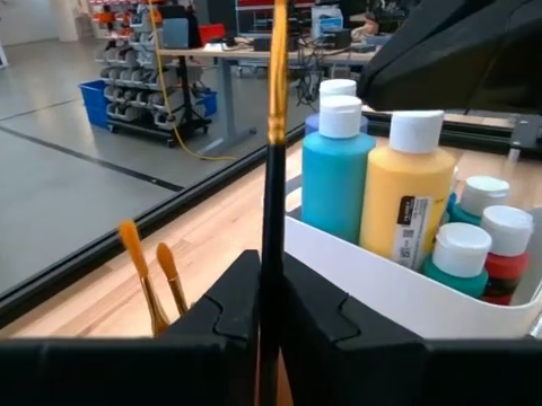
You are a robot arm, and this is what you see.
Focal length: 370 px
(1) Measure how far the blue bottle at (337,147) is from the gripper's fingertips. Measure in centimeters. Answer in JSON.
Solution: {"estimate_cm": 15.3}
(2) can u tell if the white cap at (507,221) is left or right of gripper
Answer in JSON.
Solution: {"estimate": "right"}
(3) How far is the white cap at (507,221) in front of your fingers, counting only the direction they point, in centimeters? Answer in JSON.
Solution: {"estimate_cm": 10.5}
